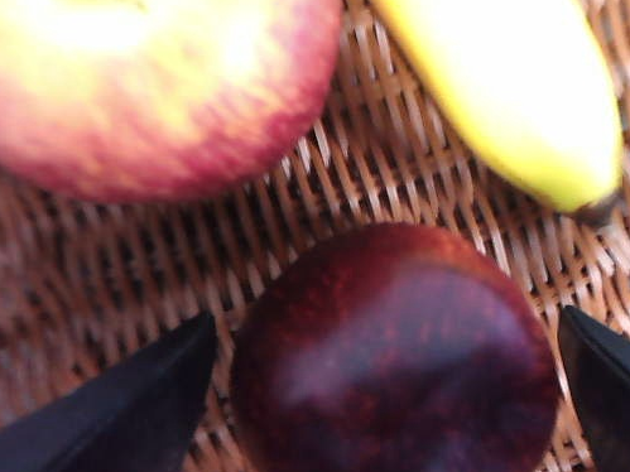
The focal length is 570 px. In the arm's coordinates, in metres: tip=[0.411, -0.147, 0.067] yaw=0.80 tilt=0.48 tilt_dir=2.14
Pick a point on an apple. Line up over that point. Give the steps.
Apple: at (393, 369)
Spot straight below the gripper: (394, 325)
Gap right in the image ≈ -0.004 m
Gap up in the image ≈ -0.003 m
Image right, in the arm's axes = (cos(yaw), sin(yaw)) = (cos(0.80), sin(0.80)) = (0.697, 0.717)
Image up, in the arm's axes = (-sin(yaw), cos(yaw)) = (-0.717, 0.697)
Move = gap right × image right + gap up × image up = -0.004 × (0.697, 0.717) + (-0.003) × (-0.717, 0.697) = (-0.001, -0.005) m
New position = tip + move = (0.411, -0.147) + (-0.001, -0.005) = (0.410, -0.152) m
Length of the move = √((-0.001)² + (-0.005)²) = 0.005 m
Lined up to begin with (within 0.02 m)? 0.005 < 0.02, so yes
